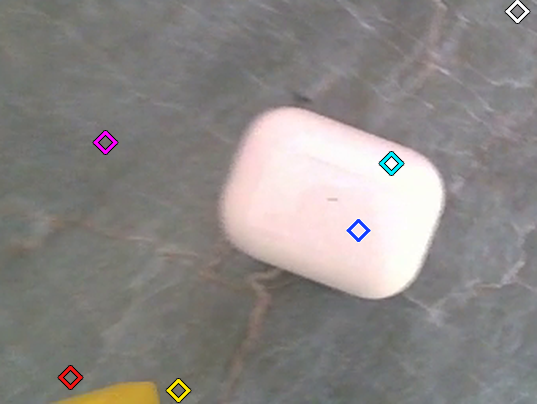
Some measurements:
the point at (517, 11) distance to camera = 191 millimetres
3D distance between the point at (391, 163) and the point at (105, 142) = 88 millimetres
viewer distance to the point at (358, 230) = 165 millimetres
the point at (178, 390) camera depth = 187 millimetres
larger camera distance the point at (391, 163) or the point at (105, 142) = The point at (105, 142)
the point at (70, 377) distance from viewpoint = 190 millimetres
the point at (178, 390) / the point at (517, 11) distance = 157 millimetres
